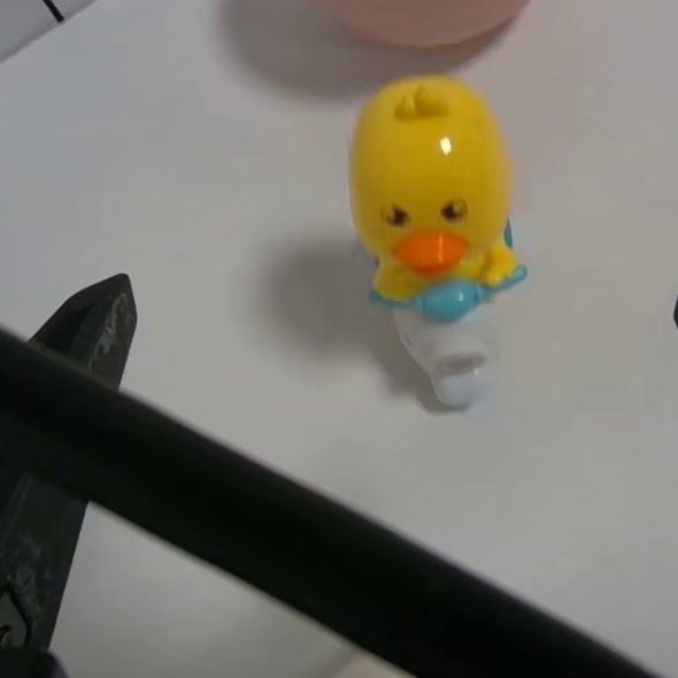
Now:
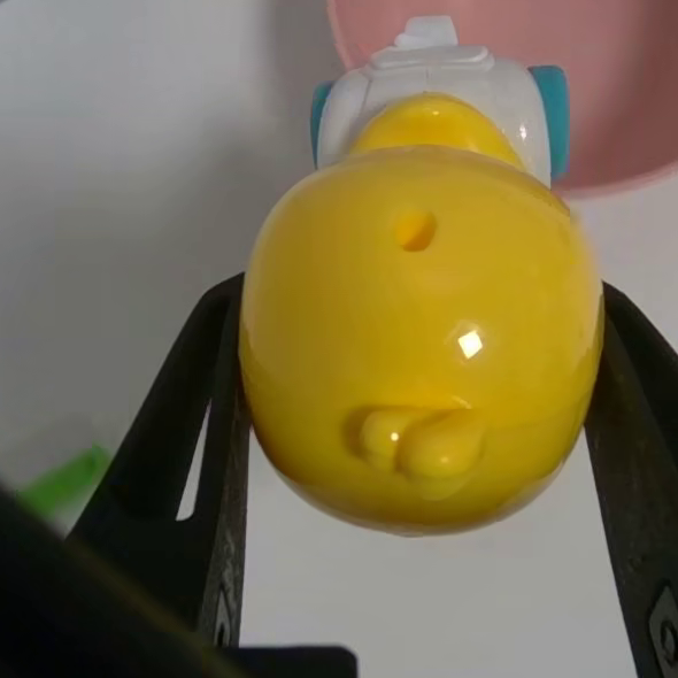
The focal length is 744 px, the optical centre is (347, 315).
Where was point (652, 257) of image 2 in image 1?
[567, 97]
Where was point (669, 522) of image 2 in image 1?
on the gripper
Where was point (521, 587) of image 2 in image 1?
[529, 383]
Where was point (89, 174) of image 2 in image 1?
[85, 152]
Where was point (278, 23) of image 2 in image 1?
[233, 22]
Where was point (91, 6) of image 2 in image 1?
[84, 45]
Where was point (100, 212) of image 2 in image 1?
[95, 176]
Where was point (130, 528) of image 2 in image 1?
on the gripper
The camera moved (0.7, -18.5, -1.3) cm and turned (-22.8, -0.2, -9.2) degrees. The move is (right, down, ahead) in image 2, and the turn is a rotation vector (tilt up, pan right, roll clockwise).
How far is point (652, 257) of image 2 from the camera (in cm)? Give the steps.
Match in image 1: (567, 97)
Lens distortion: small
With the camera's turn undone = (567, 97) rotated by (22.8, 0.2, 9.2) degrees = (686, -237)
Shift in y = -237 - 257 = -494 px
Pixels from centre = -237 - 315 = -552 px
Depth = (focal length * move down - pixels from centre * move ahead) / shift = (744 * (-18.5) - (-552) * (-1.3)) / (-494) = (-13764 - 717.6) / (-494) = -14481.6 / (-494) = 29.3 cm
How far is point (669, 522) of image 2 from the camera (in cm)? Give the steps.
Match in image 1: it moves with the camera, so can't triangulate
Estimated depth ≈ 8.5 cm
